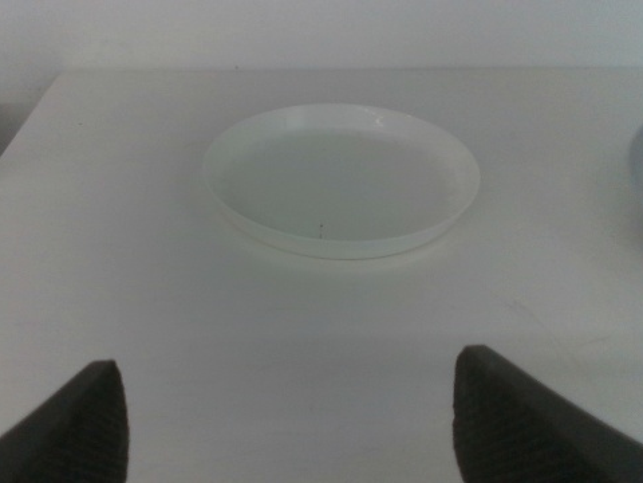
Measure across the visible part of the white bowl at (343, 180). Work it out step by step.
Real size ≈ 17.9 cm
Edges: (205, 181), (478, 181)
Apparent size = 478 − 205 = 273 px
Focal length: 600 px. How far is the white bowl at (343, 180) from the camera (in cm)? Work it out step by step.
Distance from the camera = focal length × real size ÷ apparent size = 600 × 17.9 ÷ 273 = 39.3 cm
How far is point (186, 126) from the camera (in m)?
0.501
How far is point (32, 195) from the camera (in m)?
0.413
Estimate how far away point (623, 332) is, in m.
0.302
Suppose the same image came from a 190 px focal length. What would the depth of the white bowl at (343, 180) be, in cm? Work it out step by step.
Distance from the camera = focal length × real size ÷ apparent size = 190 × 17.9 ÷ 273 = 12.5 cm
